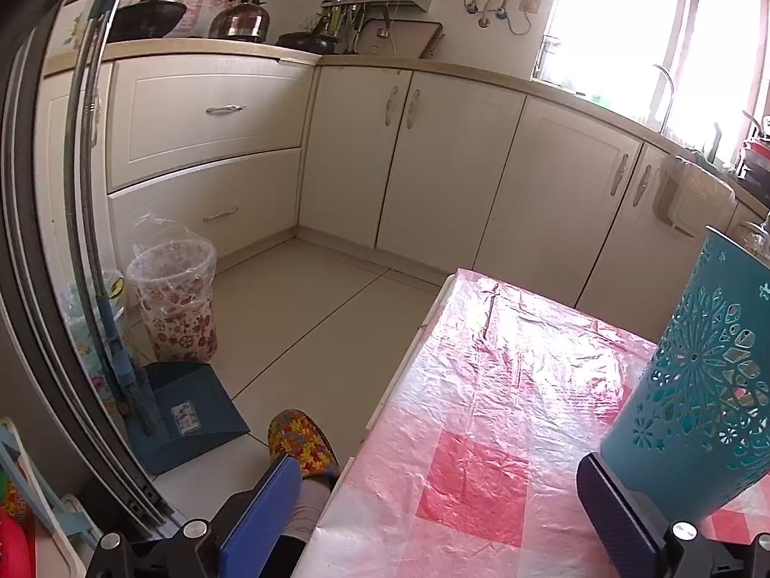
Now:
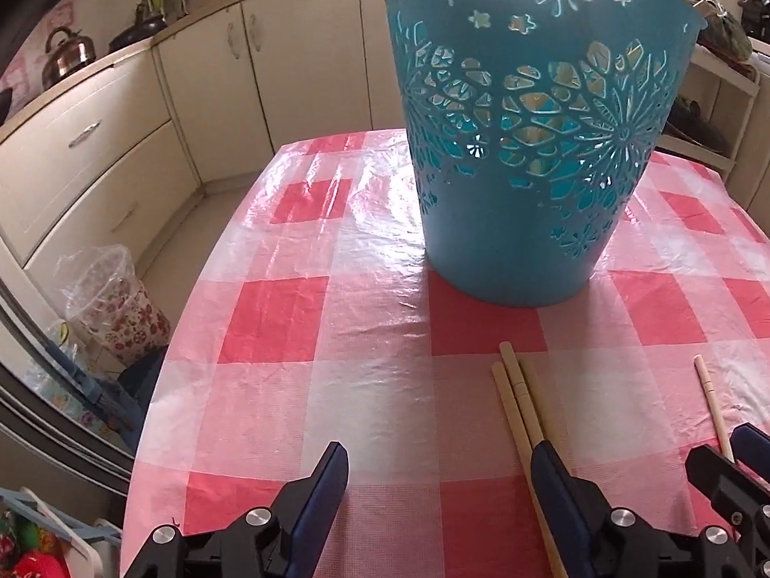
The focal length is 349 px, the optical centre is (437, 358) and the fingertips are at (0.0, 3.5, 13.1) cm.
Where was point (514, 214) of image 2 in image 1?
[709, 482]
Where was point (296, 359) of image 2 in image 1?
[504, 542]
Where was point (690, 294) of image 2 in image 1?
[752, 531]
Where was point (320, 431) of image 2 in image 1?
out of view
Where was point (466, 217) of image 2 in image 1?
[677, 472]
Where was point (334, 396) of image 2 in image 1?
out of view
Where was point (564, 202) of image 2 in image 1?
[741, 480]
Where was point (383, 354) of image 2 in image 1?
[576, 556]
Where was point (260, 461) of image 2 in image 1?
out of view
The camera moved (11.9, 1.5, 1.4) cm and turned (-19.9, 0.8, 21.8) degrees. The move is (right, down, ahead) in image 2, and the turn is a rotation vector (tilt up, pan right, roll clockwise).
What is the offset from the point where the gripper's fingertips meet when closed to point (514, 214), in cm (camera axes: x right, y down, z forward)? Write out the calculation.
In image 1: (709, 482)
Lens distortion: too large to triangulate
Depth ≈ 12.6 cm
Right of the camera ≈ 3.0 cm
Down from the camera ≈ -5.6 cm
Offset = (right, down, depth) - fingertips = (3.0, -5.6, 12.6) - (0.0, 3.5, 13.1) = (3.0, -9.1, -0.5) cm
Is that point where the fingertips would close? no
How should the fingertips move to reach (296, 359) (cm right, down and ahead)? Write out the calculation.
In image 1: (504, 542)
Lens distortion: too large to triangulate
Depth ≈ 15.7 cm
Right of the camera ≈ -6.7 cm
Down from the camera ≈ 0.1 cm
Offset = (right, down, depth) - fingertips = (-6.7, 0.1, 15.7) - (0.0, 3.5, 13.1) = (-6.7, -3.4, 2.6) cm
Is that point where the fingertips would close? no
